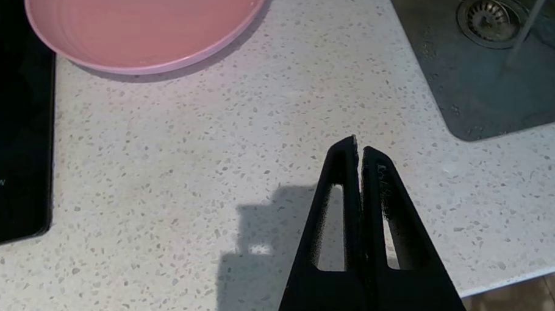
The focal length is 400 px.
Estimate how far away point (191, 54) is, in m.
0.292
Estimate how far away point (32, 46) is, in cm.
31.8
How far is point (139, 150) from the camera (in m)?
0.277
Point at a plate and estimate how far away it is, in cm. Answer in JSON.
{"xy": [147, 3], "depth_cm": 33.8}
